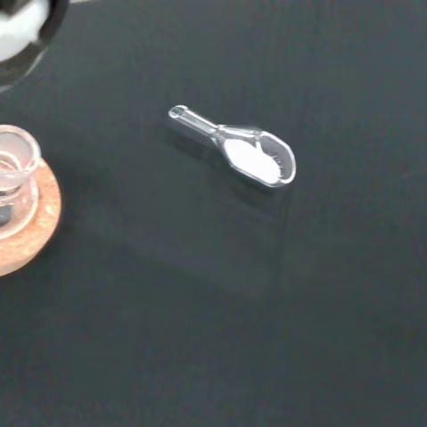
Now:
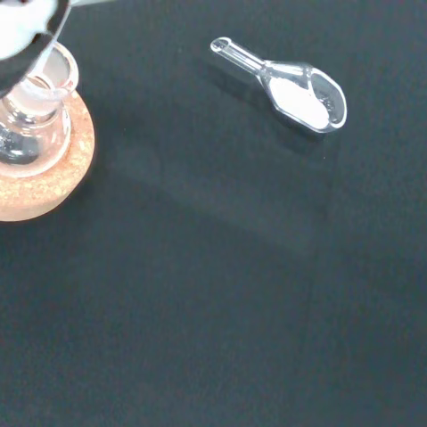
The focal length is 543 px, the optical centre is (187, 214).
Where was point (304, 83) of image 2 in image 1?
[255, 144]
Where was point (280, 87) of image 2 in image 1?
[234, 147]
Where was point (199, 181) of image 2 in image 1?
[159, 235]
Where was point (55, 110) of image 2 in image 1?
[22, 184]
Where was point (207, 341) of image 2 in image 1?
[167, 384]
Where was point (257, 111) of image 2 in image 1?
[213, 170]
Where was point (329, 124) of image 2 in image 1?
[279, 180]
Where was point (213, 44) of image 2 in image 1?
[171, 111]
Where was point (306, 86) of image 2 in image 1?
[256, 147]
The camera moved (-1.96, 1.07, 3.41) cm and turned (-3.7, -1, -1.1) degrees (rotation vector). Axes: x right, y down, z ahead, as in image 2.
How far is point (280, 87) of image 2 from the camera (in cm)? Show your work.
In image 1: (234, 147)
Lens distortion: small
Without the rotation = (234, 147) rotated by (3.7, 1, 1.1) degrees = (246, 112)
Parallax in x = 246 − 280 = -34 px
Pixels from centre = 246 − 187 = 59 px
Depth = (focal length × move right − pixels from centre × move ahead) / parallax = (543 × (-1.96) − 59 × 3.41) / (-34) = (-1064.28 − 201.19) / (-34) = -1265.47 / (-34) = 37.2 cm
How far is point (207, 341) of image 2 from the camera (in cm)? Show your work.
In image 1: (167, 384)
Lens distortion: small
Without the rotation = (167, 384) rotated by (3.7, 1, 1.1) degrees = (174, 346)
Parallax in x = 174 − 207 = -33 px
Pixels from centre = 174 − 187 = -13 px
Depth = (focal length × move right − pixels from centre × move ahead) / parallax = (543 × (-1.96) − (-13) × 3.41) / (-33) = (-1064.28 − (-44.33)) / (-33) = -1019.95 / (-33) = 30.9 cm
